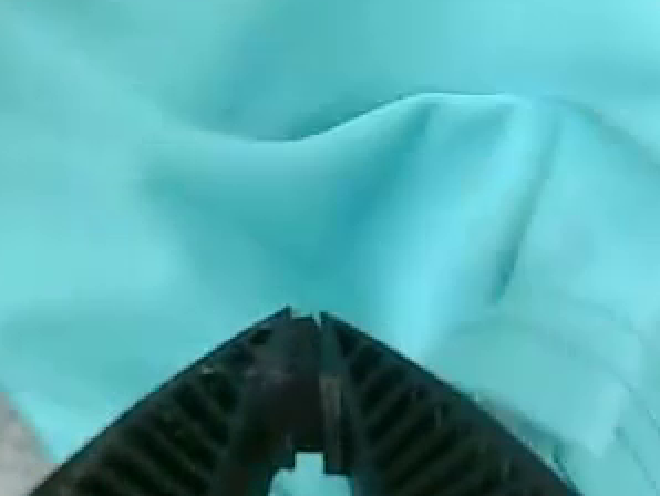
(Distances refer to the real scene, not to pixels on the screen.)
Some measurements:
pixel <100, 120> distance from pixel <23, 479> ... 7.9 centimetres
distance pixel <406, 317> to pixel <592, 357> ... 3.6 centimetres
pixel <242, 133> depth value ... 18.4 centimetres
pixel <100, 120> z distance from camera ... 17.9 centimetres
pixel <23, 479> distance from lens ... 20.9 centimetres
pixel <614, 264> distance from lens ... 19.0 centimetres
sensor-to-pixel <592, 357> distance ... 18.8 centimetres
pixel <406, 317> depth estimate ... 18.5 centimetres
